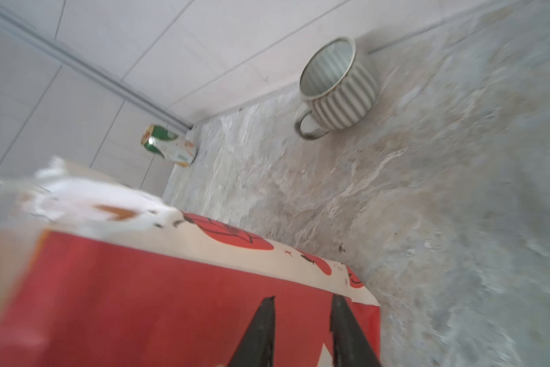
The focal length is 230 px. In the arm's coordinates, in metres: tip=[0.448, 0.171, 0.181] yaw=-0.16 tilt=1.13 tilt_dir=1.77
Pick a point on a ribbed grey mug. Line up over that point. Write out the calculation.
Ribbed grey mug: at (340, 91)
Spot straight below the gripper: (408, 318)
Gap right in the picture ≈ -0.004 m
Gap up in the picture ≈ 0.216 m
Picture right, in the arm's axes = (cos(yaw), sin(yaw)) = (cos(-0.16), sin(-0.16)) = (0.987, -0.159)
Picture up, in the arm's axes = (-sin(yaw), cos(yaw)) = (0.159, 0.987)
Move = gap right × picture right + gap up × picture up = -0.004 × (0.987, -0.159) + 0.216 × (0.159, 0.987) = (0.030, 0.214) m
New position = tip + move = (0.448, 0.171) + (0.030, 0.214) = (0.478, 0.385) m
Distance to move = √(0.030² + 0.214²) = 0.216 m
Lined up already (within 0.02 m)? 0.216 ≥ 0.02, so no
